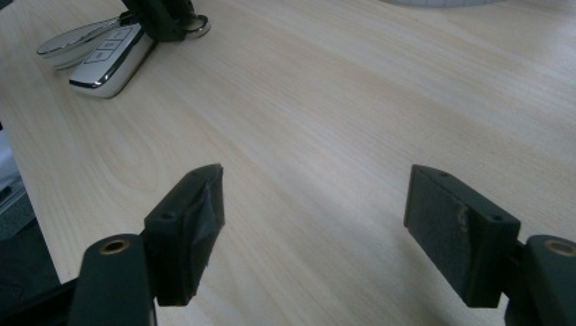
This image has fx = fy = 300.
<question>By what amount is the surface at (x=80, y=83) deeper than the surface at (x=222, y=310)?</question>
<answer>8.4 centimetres</answer>
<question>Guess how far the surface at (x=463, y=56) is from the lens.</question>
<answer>15.4 centimetres</answer>
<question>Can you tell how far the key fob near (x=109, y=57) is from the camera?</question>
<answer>21.1 centimetres</answer>
